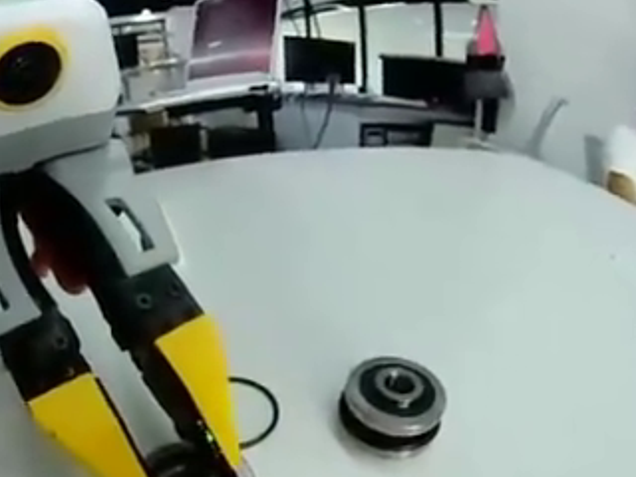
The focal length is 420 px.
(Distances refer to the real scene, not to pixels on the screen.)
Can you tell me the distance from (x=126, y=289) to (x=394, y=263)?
22.3cm

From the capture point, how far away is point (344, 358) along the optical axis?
200mm

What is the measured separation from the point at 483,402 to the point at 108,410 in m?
0.16

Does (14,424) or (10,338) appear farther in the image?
(14,424)

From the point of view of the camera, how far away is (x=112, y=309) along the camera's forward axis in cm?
12.1

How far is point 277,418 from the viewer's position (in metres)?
0.16

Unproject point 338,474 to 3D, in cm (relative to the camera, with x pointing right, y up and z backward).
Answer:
(1.1, -8.4, -13.6)

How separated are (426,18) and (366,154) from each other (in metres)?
3.15

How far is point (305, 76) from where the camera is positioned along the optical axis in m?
2.61

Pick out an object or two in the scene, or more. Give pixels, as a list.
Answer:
- rubber ring (275,410)

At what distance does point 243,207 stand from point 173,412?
1.001 ft

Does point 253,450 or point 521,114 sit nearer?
point 253,450

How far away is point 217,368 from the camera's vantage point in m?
0.12

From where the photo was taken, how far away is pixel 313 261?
0.30 metres

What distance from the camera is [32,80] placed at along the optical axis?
98 mm

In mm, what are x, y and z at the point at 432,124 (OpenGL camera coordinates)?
(659, 662, -2264)

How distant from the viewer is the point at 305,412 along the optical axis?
0.16 meters

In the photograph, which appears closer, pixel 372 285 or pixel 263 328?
pixel 263 328
